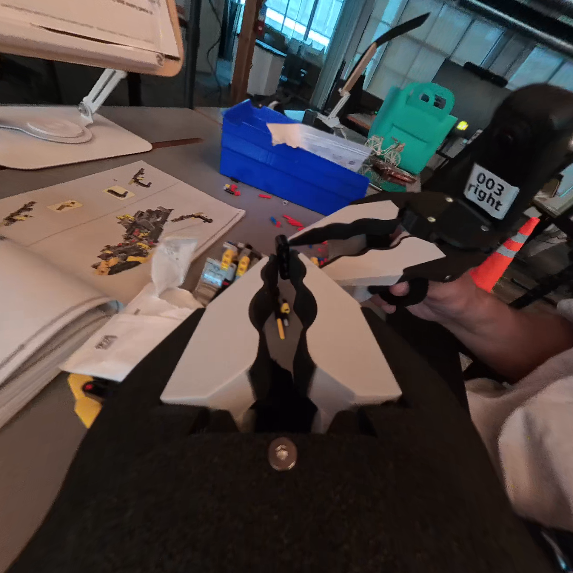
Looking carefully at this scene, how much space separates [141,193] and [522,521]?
0.52 metres

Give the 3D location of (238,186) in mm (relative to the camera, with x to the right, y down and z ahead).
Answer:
(-93, -191, 462)

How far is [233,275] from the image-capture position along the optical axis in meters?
0.23

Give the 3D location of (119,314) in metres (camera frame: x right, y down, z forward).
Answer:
(-0.131, 0.022, 0.189)

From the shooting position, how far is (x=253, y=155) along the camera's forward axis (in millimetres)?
437

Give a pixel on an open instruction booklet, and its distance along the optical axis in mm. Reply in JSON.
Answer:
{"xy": [102, 235], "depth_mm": 263}

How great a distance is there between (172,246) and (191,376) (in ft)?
0.47

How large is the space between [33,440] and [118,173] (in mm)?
344

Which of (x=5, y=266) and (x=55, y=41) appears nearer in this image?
(x=5, y=266)

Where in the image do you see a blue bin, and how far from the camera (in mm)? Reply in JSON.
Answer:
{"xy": [278, 170], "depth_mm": 450}

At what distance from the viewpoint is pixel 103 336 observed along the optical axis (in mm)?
174

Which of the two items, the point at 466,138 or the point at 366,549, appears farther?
the point at 466,138

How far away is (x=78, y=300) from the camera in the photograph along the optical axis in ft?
0.56

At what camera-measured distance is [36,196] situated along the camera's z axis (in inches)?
10.62

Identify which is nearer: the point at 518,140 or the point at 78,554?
the point at 78,554

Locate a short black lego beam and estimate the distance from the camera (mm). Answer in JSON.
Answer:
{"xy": [282, 256], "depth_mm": 139}

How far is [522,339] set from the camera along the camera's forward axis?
0.28 meters

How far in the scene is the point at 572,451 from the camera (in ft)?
0.63

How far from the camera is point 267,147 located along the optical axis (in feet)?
1.39

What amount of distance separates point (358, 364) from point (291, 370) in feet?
0.57
